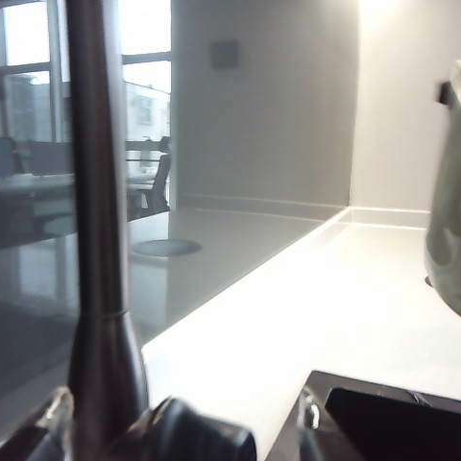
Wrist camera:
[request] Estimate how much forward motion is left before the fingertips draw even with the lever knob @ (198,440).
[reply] Approx. 30 millimeters.
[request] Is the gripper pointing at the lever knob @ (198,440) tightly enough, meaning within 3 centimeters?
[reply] no
